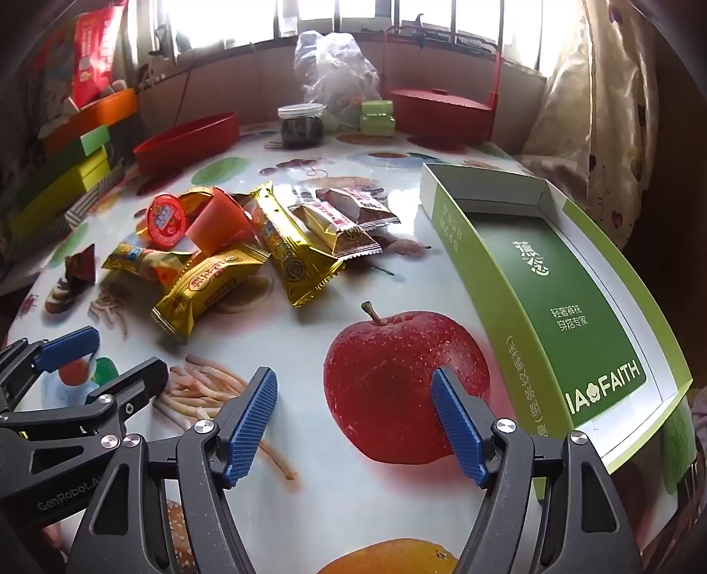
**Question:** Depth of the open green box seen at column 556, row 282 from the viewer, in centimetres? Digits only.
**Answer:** 16.2

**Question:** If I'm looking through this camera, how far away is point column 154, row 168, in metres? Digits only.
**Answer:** 0.325

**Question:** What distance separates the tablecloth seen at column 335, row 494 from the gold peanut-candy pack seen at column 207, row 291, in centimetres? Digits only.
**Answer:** 12.6

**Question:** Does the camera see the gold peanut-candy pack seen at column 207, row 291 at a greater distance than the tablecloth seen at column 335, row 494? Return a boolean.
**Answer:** true

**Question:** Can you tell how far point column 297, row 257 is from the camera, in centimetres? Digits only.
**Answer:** 15.2

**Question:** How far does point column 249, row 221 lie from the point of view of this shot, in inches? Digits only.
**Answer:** 7.2

